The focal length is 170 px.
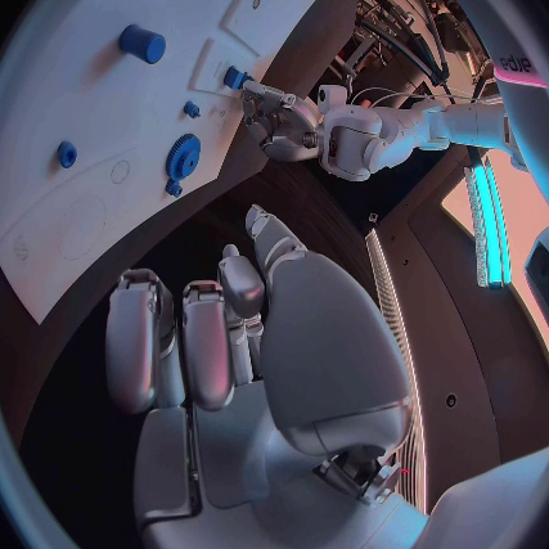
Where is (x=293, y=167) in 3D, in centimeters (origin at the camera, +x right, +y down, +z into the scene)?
(24.1, -109.5, 205.8)

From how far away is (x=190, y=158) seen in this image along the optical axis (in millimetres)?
206

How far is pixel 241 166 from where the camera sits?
491 mm

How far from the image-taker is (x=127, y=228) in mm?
188

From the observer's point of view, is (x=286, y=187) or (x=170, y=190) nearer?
(x=170, y=190)

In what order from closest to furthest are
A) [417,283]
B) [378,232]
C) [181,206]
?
[181,206] < [417,283] < [378,232]

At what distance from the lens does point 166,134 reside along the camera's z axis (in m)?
0.16

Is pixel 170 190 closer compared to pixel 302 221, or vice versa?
pixel 170 190

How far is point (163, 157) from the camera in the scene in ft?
0.59

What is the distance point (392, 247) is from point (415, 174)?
3.909 ft

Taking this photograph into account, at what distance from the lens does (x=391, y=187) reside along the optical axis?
2377mm

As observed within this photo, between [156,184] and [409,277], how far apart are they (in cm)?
225.8

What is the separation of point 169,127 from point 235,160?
0.943 feet

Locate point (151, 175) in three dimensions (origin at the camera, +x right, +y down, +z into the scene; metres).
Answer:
(-0.158, -0.101, 0.177)

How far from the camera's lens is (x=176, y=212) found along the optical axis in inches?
12.42

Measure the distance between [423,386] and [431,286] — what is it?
32.84 inches

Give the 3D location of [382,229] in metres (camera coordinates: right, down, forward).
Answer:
(1.848, -0.628, 2.598)

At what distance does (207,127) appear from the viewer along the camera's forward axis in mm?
221

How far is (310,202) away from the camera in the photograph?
1.92 meters

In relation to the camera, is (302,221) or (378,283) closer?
(302,221)

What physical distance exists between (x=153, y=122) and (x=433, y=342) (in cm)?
192.3

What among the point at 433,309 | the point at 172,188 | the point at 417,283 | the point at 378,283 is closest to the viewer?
the point at 172,188

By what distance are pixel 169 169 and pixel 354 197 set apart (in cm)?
315.1
